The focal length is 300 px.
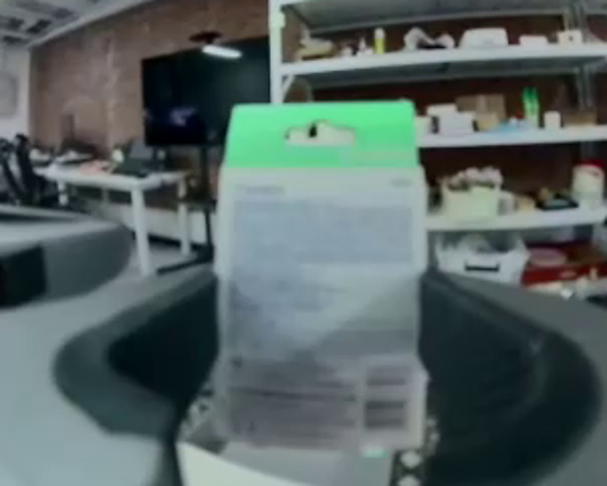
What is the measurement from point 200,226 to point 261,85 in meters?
1.458

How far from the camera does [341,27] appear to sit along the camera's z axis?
5.705 ft

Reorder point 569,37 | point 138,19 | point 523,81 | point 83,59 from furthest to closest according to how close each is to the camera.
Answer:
point 83,59
point 138,19
point 523,81
point 569,37

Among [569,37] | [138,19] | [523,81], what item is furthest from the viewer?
[138,19]

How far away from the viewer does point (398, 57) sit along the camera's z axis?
4.001ft

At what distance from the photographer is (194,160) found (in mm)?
2466

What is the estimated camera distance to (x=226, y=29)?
80.83 inches

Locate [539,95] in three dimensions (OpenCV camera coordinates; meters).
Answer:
(1.579, -0.839, 1.516)

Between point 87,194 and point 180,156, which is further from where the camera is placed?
point 87,194

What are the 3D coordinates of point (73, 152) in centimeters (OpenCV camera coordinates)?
(-238.4, -74.7, 263.7)

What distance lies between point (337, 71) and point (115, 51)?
2.667 m

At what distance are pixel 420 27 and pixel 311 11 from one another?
78.3 centimetres

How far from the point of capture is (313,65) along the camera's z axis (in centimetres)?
136.1

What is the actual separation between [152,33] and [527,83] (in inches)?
129.62

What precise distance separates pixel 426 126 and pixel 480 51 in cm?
45.3

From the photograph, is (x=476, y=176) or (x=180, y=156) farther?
(x=180, y=156)

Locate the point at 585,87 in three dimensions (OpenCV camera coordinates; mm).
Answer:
(1868, -829, 1347)

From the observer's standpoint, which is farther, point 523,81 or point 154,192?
point 154,192

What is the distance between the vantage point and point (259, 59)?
1609 millimetres

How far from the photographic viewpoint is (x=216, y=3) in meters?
1.997

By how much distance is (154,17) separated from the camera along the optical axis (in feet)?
7.304

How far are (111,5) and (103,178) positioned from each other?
6.572ft

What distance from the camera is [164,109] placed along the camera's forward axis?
1.972 meters
